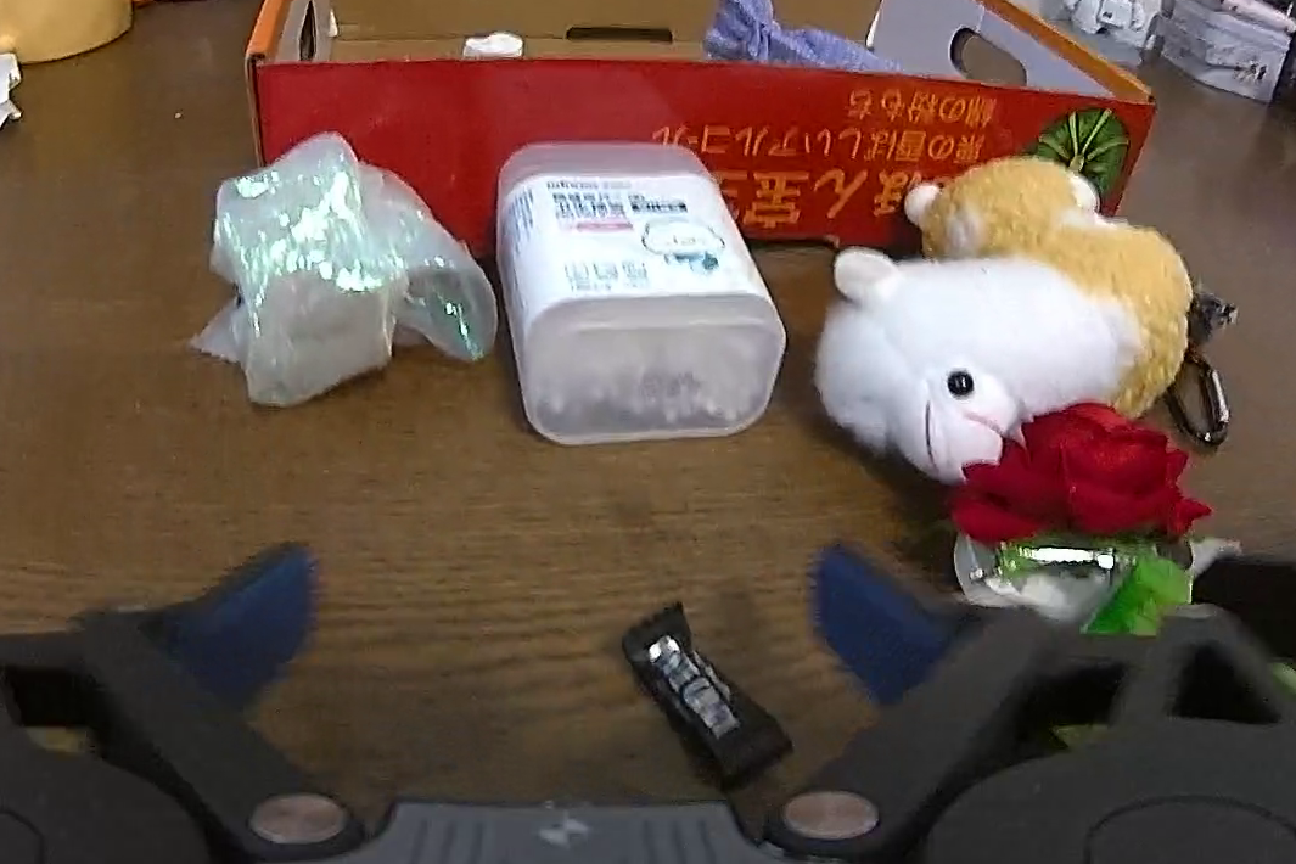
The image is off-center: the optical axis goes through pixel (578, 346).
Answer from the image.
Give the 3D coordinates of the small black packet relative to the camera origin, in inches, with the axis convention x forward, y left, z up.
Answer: [6.5, -1.0, -2.8]
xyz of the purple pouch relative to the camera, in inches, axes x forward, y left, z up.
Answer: [14.9, -3.8, 5.1]
